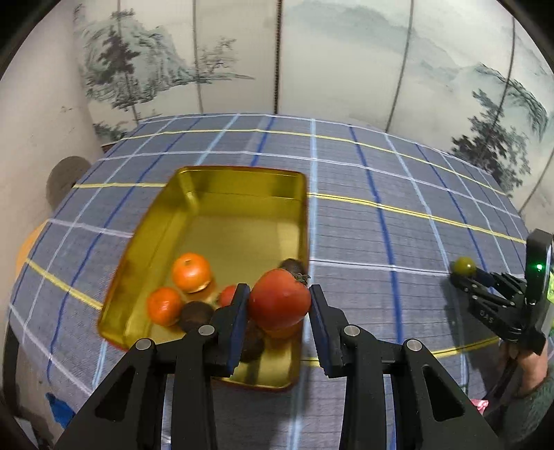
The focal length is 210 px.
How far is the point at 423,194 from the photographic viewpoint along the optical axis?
329 millimetres

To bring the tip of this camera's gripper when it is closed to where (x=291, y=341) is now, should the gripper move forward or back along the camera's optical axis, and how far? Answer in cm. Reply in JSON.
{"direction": "forward", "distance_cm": 4.6}

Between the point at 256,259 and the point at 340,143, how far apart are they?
1.103ft

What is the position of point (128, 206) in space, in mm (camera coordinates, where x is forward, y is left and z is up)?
(282, 243, 46)

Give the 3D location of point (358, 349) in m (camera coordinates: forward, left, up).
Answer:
(0.062, -0.028, -0.040)

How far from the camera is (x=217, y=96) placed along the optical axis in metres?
0.875

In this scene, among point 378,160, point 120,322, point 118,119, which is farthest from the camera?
point 118,119

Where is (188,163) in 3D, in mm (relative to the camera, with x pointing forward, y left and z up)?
(354, 164, 130)

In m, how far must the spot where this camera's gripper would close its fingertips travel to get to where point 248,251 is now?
0.113

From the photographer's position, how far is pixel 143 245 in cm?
20.1

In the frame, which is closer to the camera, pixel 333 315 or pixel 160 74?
pixel 333 315

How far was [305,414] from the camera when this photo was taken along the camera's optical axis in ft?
0.433

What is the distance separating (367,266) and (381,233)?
62 millimetres

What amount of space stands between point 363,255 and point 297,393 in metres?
0.169

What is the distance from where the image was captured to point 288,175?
26.0 centimetres

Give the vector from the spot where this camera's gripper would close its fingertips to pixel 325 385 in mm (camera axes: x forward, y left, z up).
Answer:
(19, -43, -99)

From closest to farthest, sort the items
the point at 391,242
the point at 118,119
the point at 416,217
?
the point at 391,242
the point at 416,217
the point at 118,119

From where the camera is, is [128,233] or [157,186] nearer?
[128,233]

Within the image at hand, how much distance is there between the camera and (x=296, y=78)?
0.671 meters

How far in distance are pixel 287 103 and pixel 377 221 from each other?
725mm

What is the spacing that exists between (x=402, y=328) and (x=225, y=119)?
57.8cm

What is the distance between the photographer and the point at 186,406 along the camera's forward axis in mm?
39

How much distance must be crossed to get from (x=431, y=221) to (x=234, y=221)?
1.015ft

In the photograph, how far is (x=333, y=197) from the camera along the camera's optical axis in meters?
0.302

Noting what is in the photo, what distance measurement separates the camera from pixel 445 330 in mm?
173

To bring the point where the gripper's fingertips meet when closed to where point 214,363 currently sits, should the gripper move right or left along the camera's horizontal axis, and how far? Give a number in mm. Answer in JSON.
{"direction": "left", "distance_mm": 21}

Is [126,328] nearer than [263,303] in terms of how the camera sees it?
No
